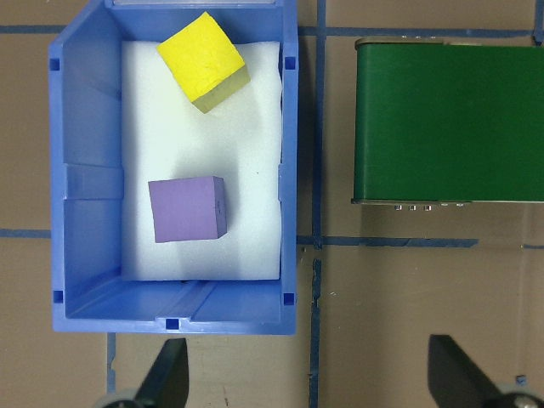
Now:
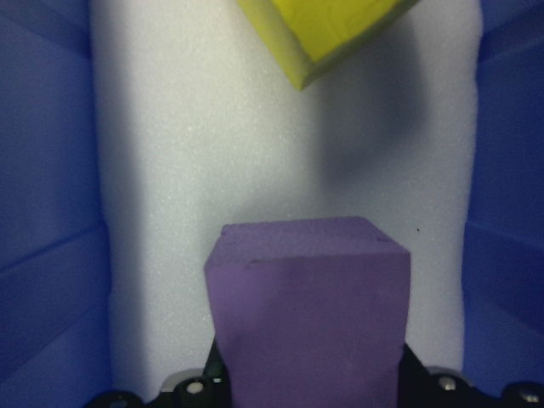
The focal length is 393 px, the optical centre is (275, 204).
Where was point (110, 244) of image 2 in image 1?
[125, 177]
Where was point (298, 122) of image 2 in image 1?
[204, 126]
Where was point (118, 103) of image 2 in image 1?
[131, 118]
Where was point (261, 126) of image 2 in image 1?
[189, 128]
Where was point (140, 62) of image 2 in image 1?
[140, 102]
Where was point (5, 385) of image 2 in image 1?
[87, 203]
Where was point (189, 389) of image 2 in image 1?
on the gripper
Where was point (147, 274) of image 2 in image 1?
[139, 190]
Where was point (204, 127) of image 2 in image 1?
[165, 128]
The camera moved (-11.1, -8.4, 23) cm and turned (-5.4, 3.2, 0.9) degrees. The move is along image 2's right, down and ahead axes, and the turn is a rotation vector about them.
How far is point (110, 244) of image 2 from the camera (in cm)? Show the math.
Same point in image 1: (125, 177)
Lens distortion: small
With the camera's turn undone = (125, 177) rotated by (5.4, -3.2, -0.9) degrees = (97, 141)
Disparity in y = 141 - 244 = -103 px
Pixels from centre = 141 - 204 = -63 px
Depth = (focal length * move down - pixels from centre * move ahead) / disparity = (393 * (-8.4) - (-63) * 23) / (-103) = (-3301.2 - (-1449)) / (-103) = -1852.2 / (-103) = 18.0 cm
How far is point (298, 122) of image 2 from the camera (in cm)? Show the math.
Same point in image 1: (204, 126)
Lens distortion: small
With the camera's turn undone = (204, 126) rotated by (5.4, -3.2, -0.9) degrees = (178, 87)
Disparity in x = 178 - 298 = -120 px
Pixels from centre = 178 - 275 = -97 px
Depth = (focal length * move right - pixels from centre * move ahead) / disparity = (393 * (-11.1) - (-97) * 23) / (-120) = (-4362.3 - (-2231)) / (-120) = -2131.3 / (-120) = 17.8 cm
